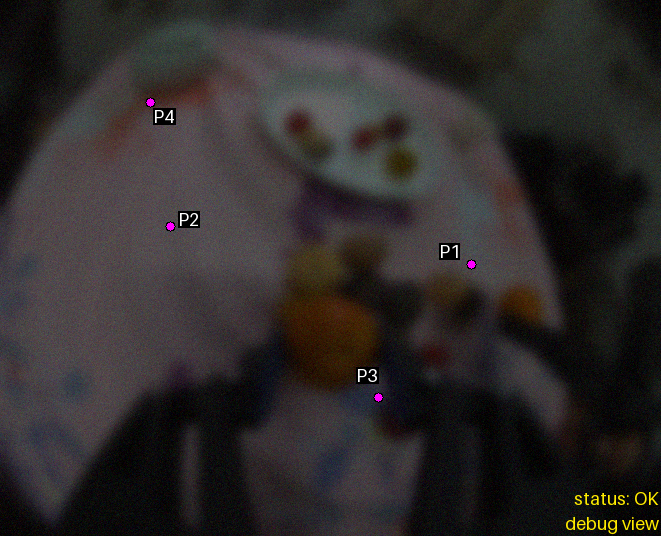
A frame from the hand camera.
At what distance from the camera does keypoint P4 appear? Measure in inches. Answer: 8.9 inches
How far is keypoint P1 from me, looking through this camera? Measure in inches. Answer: 12.0 inches
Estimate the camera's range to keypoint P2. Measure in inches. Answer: 7.6 inches
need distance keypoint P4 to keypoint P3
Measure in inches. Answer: 17.7 inches
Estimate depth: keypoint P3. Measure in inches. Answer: 8.1 inches
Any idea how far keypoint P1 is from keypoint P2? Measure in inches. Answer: 13.9 inches
